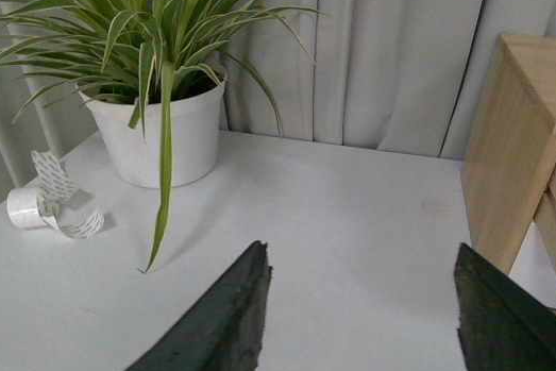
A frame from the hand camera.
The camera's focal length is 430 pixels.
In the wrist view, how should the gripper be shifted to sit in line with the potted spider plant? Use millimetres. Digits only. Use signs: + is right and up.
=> [-180, 3]
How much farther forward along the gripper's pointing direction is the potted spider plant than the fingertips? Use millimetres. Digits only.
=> 315
